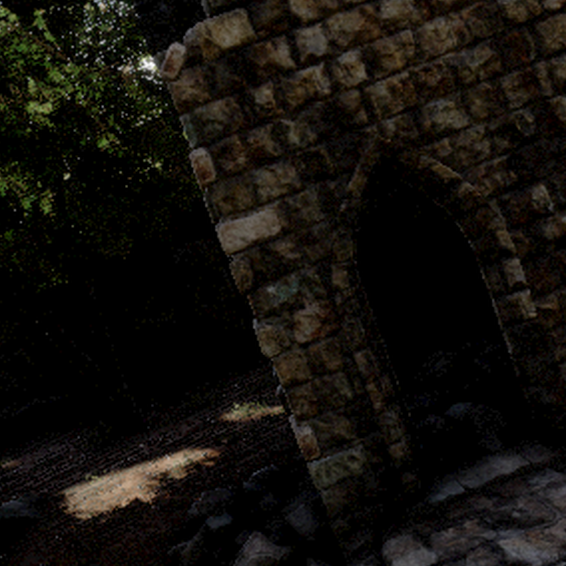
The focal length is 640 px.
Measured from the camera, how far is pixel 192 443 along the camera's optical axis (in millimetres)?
13376

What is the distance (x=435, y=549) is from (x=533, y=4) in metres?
5.93

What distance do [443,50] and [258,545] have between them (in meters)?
6.10

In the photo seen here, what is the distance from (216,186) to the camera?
7.12m

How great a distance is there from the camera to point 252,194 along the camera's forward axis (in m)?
7.16

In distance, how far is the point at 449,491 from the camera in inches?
297

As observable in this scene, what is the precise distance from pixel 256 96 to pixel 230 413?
947 cm

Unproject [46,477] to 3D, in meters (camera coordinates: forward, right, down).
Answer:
(14.26, -5.48, 4.50)

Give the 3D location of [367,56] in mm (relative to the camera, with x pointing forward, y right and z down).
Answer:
(7192, 909, -2480)

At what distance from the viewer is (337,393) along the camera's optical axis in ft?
24.2

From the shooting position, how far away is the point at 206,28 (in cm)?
695

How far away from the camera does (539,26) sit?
289 inches

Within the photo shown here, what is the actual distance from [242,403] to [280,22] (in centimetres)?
1030

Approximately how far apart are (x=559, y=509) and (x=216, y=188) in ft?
16.2

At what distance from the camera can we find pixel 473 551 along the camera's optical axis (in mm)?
6403

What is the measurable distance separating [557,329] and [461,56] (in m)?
3.28

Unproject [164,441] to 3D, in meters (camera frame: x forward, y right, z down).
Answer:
(14.22, -2.73, 3.62)

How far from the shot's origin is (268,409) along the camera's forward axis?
46.8 feet
